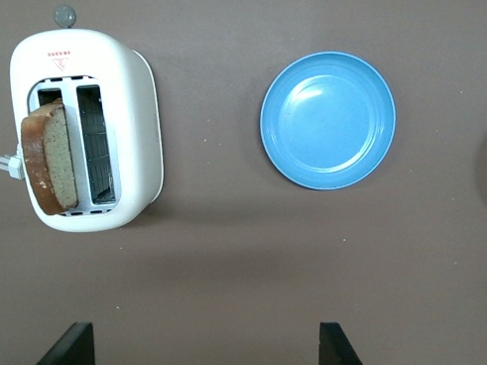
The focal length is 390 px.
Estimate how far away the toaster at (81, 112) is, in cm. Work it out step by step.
True size ~ 21.8 cm
Opposite edges: (81, 29), (81, 231)
Size in pixels = 231 - 29 = 202 px
Depth = focal length * true size / size in pixels = 390 * 21.8 / 202 = 42.1 cm
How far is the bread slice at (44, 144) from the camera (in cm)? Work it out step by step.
True size ~ 10.4 cm
Opposite edges: (39, 107), (55, 213)
Size in pixels = sqrt((55 - 39)**2 + (213 - 107)**2) = 107 px
Depth = focal length * true size / size in pixels = 390 * 10.4 / 107 = 37.9 cm
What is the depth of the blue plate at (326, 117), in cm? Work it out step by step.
True size ~ 19.8 cm
Opposite edges: (327, 52), (327, 188)
Size in pixels = 188 - 52 = 136 px
Depth = focal length * true size / size in pixels = 390 * 19.8 / 136 = 56.8 cm
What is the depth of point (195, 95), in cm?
56.7
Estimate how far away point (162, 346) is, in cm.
63.5
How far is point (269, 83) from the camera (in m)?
0.567
